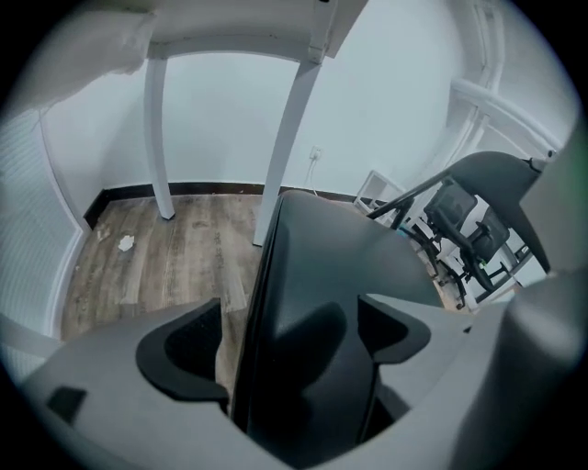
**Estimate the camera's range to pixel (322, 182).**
Approx. 1.096 m

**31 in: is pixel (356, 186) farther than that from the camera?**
Yes

